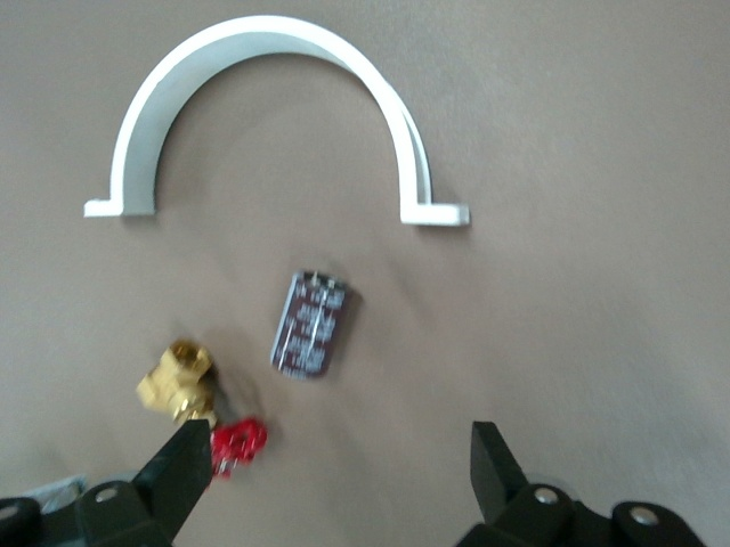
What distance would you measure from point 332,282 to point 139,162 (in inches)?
4.78

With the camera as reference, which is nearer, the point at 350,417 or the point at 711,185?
the point at 711,185

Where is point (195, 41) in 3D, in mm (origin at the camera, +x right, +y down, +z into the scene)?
(-81, -111, 205)

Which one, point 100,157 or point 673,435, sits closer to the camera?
point 673,435

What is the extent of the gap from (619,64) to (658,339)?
11.8 cm

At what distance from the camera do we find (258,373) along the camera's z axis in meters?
0.247

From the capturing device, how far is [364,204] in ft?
0.718

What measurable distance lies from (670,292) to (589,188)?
0.184 ft

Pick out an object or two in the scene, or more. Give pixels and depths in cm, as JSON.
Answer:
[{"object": "dark electrolytic capacitor", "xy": [310, 324], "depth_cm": 20.4}]

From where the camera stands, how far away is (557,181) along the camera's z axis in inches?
7.63

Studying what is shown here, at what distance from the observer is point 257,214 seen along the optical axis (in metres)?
0.235

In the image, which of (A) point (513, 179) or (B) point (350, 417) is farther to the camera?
(B) point (350, 417)

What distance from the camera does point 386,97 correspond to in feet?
0.621

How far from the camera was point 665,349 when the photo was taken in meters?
0.191

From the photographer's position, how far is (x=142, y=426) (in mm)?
275

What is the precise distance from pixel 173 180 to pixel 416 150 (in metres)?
0.140

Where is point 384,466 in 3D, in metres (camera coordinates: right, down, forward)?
(0.009, 0.100, 0.233)

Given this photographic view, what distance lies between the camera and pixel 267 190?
0.232 metres
